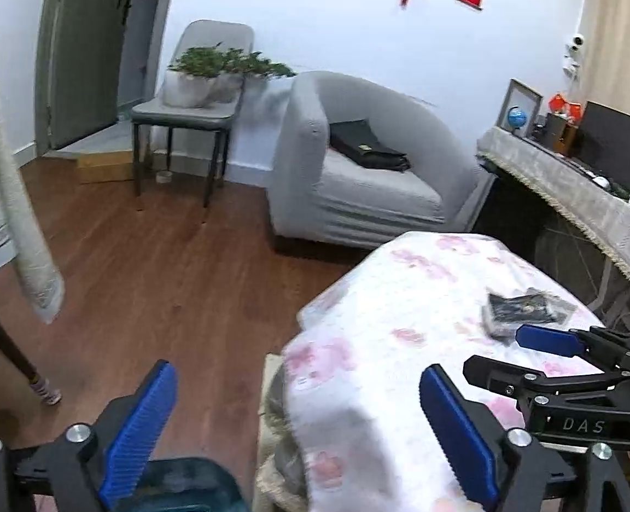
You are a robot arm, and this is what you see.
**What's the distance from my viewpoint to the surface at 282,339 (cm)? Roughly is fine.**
91

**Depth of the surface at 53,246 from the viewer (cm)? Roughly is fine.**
94

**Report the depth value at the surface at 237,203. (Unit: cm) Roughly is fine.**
151

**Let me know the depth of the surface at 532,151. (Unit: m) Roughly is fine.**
1.22

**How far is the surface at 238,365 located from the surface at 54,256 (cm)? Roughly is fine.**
77

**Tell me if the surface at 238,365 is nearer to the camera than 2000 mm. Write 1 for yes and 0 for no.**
1

